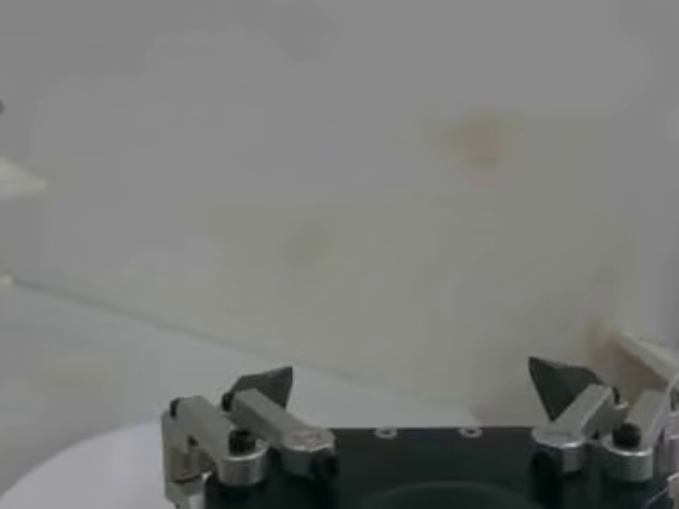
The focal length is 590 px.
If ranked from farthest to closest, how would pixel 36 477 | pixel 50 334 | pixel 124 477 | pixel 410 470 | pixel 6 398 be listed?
pixel 50 334
pixel 6 398
pixel 124 477
pixel 36 477
pixel 410 470

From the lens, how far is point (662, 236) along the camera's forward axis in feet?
2.267

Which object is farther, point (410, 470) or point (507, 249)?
point (507, 249)

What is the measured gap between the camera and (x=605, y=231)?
2.253 feet

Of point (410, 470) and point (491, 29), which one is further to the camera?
point (491, 29)

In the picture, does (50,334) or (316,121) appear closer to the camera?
(50,334)

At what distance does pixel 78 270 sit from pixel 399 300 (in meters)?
0.362

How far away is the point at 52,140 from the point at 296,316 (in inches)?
12.86

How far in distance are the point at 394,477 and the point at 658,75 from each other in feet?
2.221

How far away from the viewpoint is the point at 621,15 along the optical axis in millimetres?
638

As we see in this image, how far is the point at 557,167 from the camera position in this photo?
670 millimetres

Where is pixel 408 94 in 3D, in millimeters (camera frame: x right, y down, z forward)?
(79, -179, 648)

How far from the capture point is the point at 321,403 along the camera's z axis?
24.35 inches

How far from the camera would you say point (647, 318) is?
27.94 inches

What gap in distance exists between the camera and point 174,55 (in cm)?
63.7

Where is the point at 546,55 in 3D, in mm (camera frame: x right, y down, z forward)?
(238, -227, 644)

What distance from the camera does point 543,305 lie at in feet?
2.296

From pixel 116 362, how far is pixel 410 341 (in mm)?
323

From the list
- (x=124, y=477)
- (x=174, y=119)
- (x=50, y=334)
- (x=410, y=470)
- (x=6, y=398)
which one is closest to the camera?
(x=410, y=470)

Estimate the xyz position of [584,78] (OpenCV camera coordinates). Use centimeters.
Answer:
(28.4, -20.4, 65.0)

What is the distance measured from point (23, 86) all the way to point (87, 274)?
0.691 feet

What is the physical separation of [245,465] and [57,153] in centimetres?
59.9

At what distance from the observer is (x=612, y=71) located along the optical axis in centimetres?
65.0
